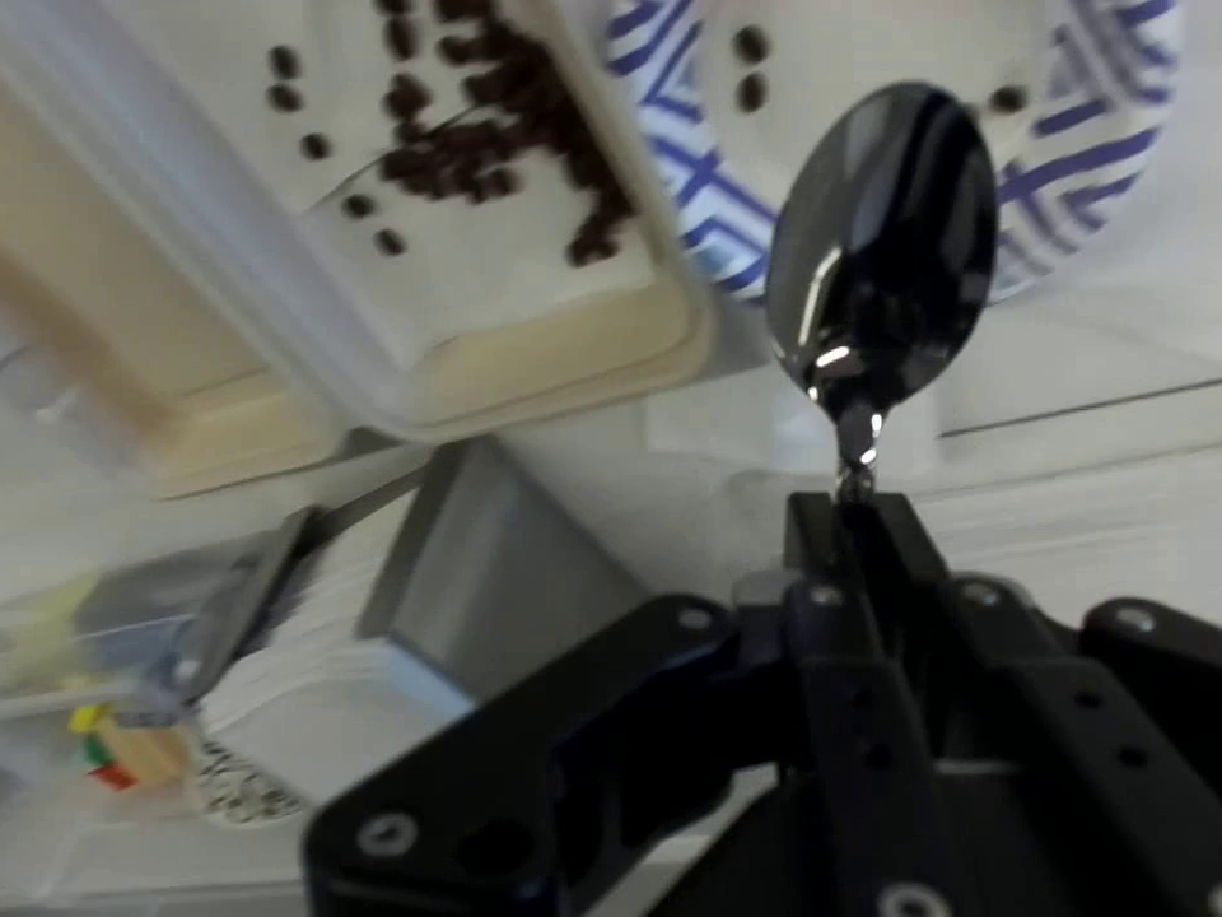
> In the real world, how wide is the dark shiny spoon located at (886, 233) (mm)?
Close to 34 millimeters.
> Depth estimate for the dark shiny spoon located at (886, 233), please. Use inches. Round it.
Estimated at 6 inches.
